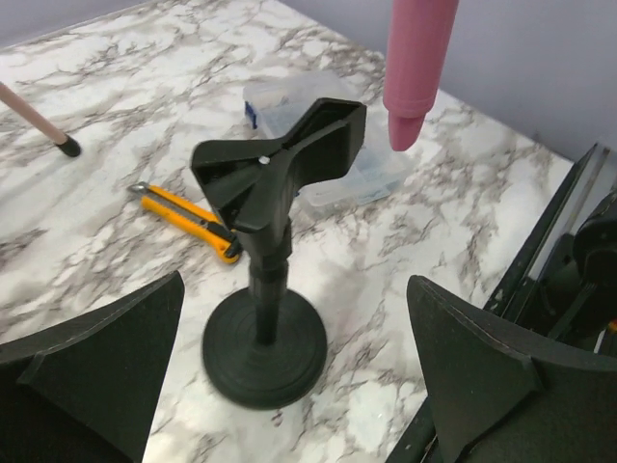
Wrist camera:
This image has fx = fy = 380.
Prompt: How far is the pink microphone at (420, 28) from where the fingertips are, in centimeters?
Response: 14.4

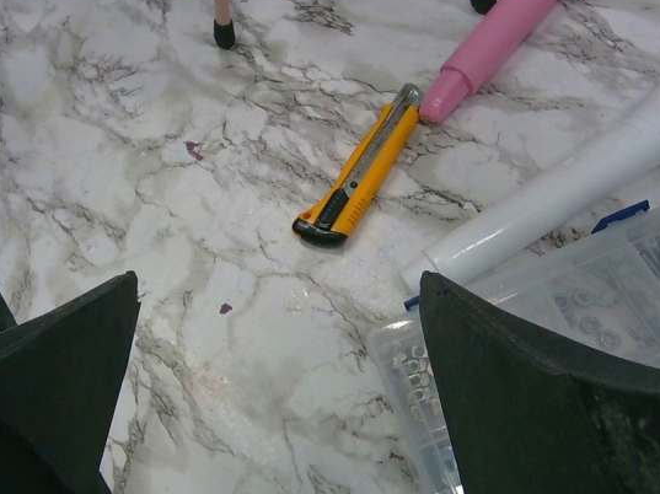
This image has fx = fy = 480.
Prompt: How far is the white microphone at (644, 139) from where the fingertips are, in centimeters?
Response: 25.8

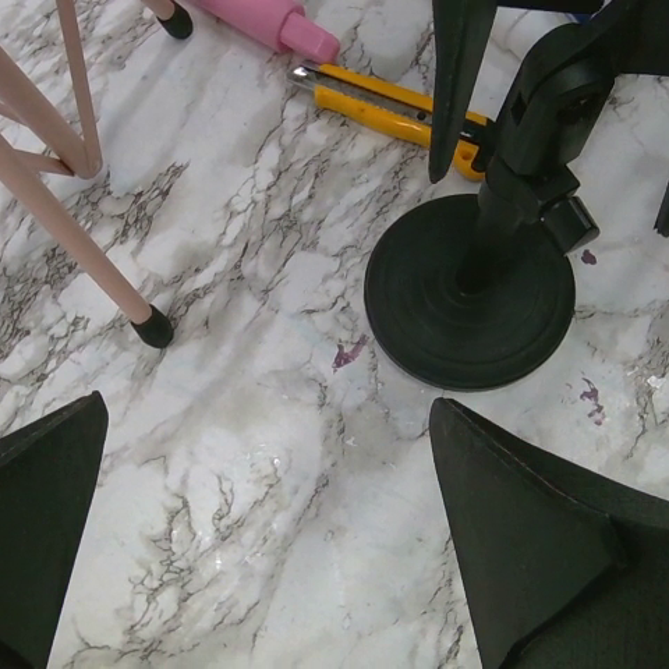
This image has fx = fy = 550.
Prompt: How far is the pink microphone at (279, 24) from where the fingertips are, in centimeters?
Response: 30.2

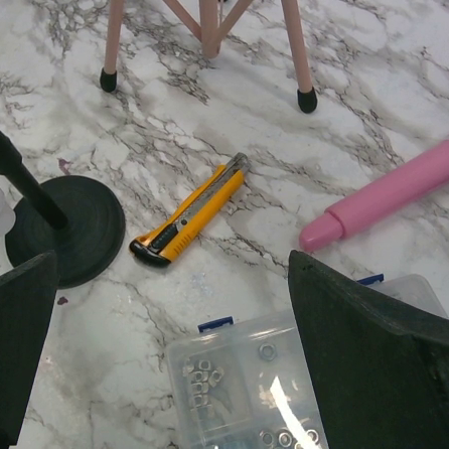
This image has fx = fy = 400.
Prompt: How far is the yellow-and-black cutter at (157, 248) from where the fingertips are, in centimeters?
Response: 19.9

